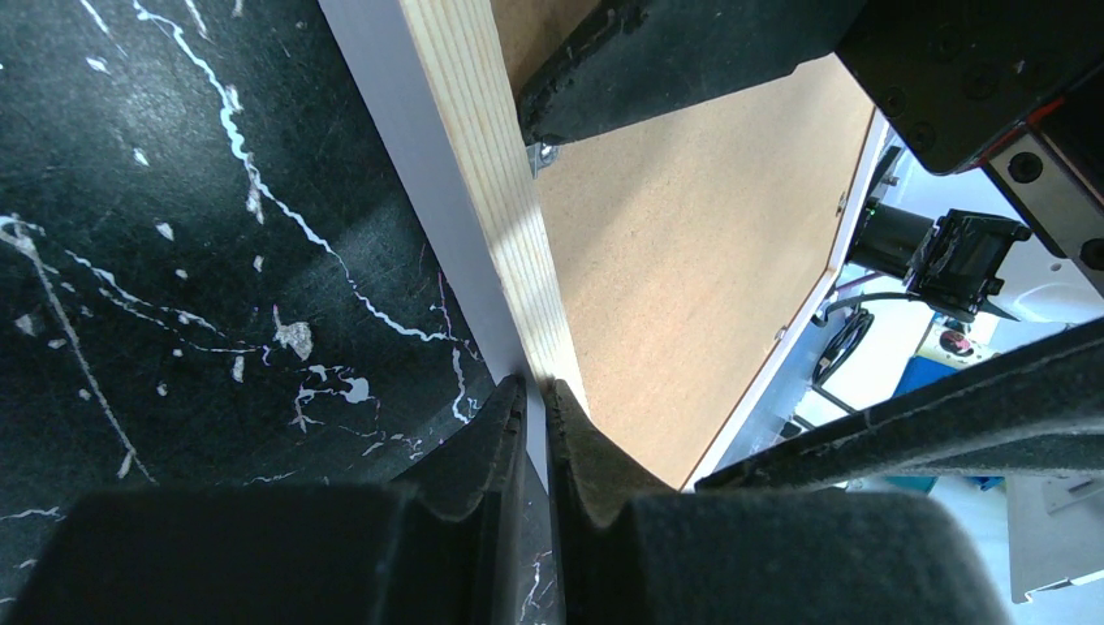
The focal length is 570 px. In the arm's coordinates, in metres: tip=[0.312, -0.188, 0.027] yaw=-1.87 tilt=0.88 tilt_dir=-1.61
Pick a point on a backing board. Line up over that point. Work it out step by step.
Backing board: at (690, 261)
Going straight down, the gripper lands at: (498, 363)
Gap right in the picture ≈ 0.098 m
Gap up in the picture ≈ -0.012 m, ignoring height (the point only appears above the landing spot because of the viewpoint)
Picture right, in the arm's axes = (cos(yaw), sin(yaw)) = (cos(-1.87), sin(-1.87)) = (-0.295, -0.956)
Picture up, in the arm's axes = (-sin(yaw), cos(yaw)) = (0.956, -0.295)
Move = gap right × picture right + gap up × picture up = 0.098 × (-0.295, -0.956) + (-0.012) × (0.956, -0.295) = (-0.040, -0.090) m
Goal = tip + move = (0.312, -0.188) + (-0.040, -0.090) = (0.272, -0.278) m
Distance to move = √((-0.040)² + (-0.090)²) = 0.098 m
Lined up before the move (within 0.02 m)? 0.098 ≥ 0.02, so no
